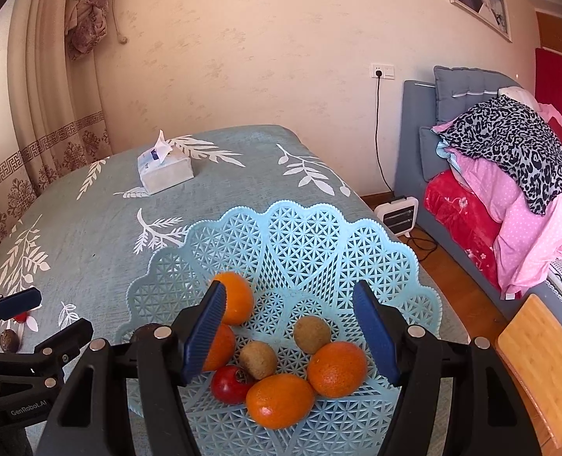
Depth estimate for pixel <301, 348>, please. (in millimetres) 151 millimetres
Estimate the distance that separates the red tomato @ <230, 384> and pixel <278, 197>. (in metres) 0.250 metres
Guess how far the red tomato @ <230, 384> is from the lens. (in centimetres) 12.5 centimetres
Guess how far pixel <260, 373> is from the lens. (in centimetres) 13.3 centimetres
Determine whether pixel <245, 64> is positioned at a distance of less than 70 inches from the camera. yes
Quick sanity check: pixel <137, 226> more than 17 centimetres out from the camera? yes
